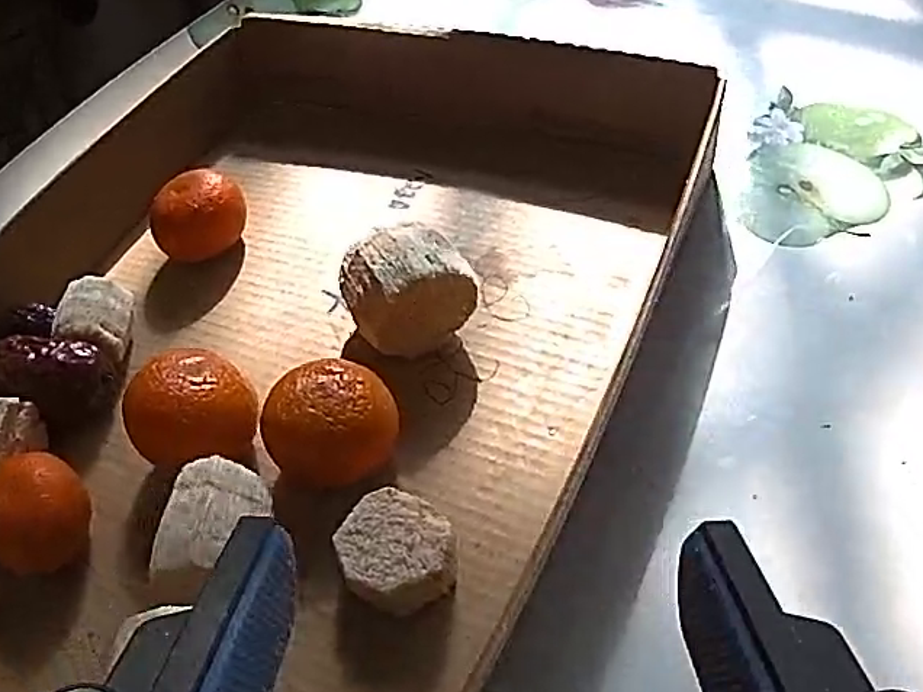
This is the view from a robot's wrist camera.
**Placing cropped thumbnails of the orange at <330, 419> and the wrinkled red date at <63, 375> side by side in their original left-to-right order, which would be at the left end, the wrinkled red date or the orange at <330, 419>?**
The wrinkled red date

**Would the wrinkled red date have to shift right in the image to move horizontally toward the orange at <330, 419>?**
Yes

